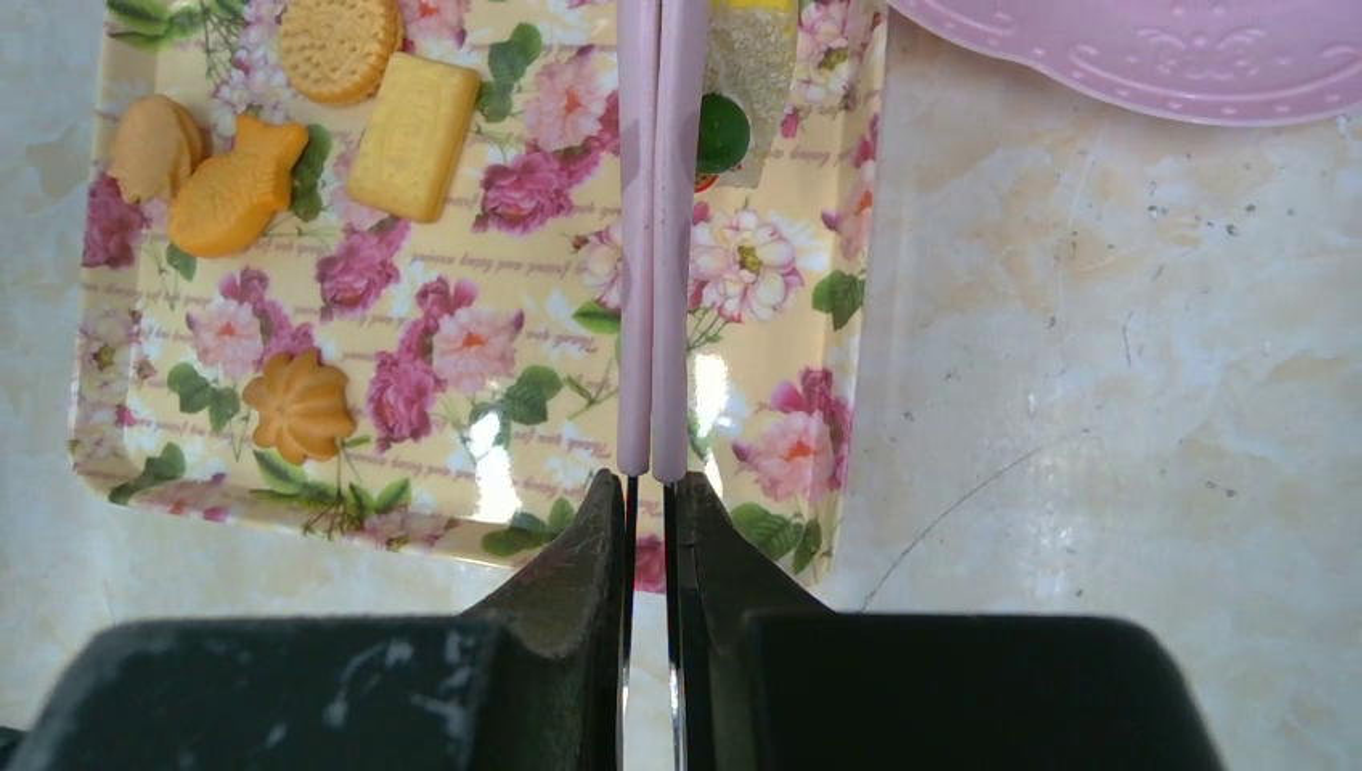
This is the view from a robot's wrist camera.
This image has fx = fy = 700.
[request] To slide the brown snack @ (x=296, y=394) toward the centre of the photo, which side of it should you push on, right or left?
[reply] left
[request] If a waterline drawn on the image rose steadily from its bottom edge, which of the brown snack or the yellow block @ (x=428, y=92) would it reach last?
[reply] the yellow block
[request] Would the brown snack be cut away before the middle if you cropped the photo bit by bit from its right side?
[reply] no
